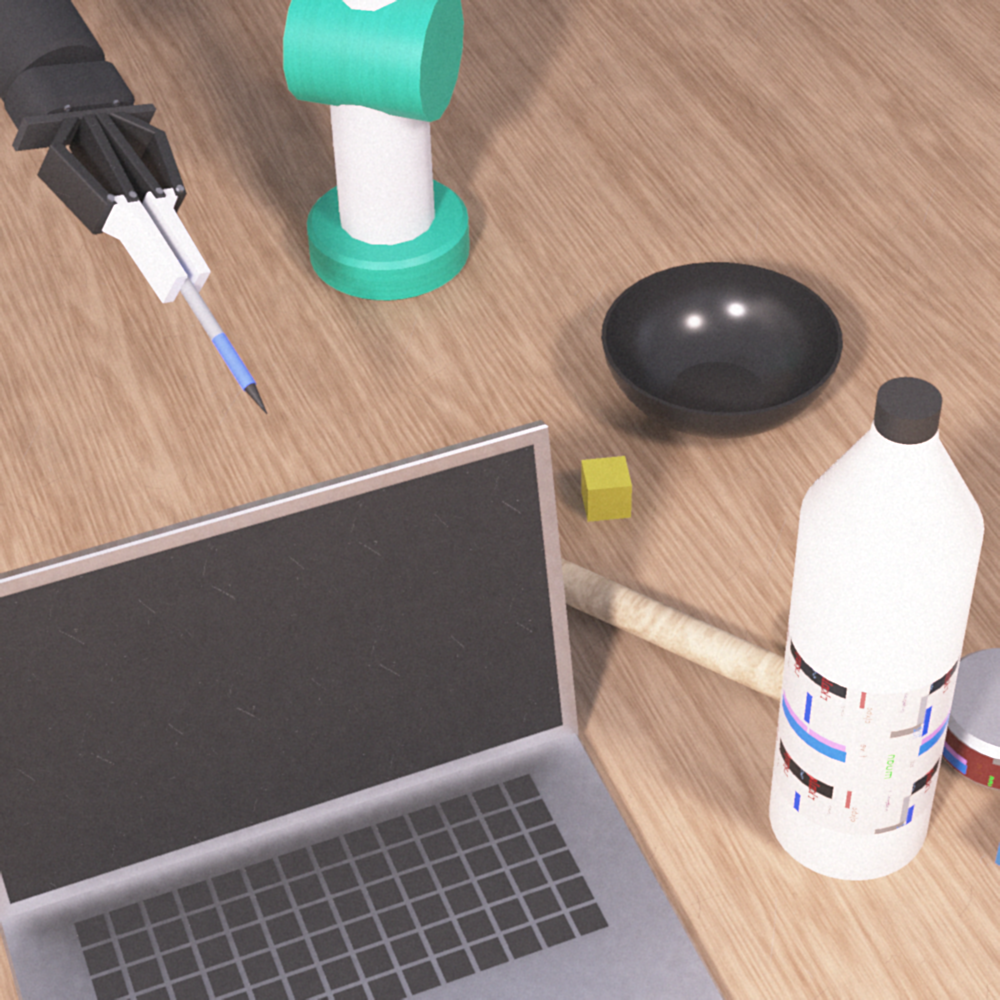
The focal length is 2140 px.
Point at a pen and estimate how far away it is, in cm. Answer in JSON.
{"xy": [221, 341], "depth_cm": 121.8}
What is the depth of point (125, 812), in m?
1.140
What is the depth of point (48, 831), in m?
1.128
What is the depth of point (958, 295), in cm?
153.0
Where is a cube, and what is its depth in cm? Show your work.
Position in the image: (606, 488)
Edges: (603, 458), (609, 519)
Size in the image = √((609 − 603)² + (519 − 458)²) = 61 px
Physical size ≈ 4.0 cm
Distance from the camera = focal length × physical size ÷ size in the image = 2140 × 4.0 ÷ 61 = 140.3 cm
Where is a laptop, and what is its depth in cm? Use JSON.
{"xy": [321, 757], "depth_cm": 117.1}
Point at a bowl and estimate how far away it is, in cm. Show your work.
Position in the image: (721, 348)
Edges: (604, 350), (841, 350)
Size in the image = 841 − 604 = 237 px
Physical size ≈ 15.7 cm
Distance from the camera = focal length × physical size ÷ size in the image = 2140 × 15.7 ÷ 237 = 141.8 cm
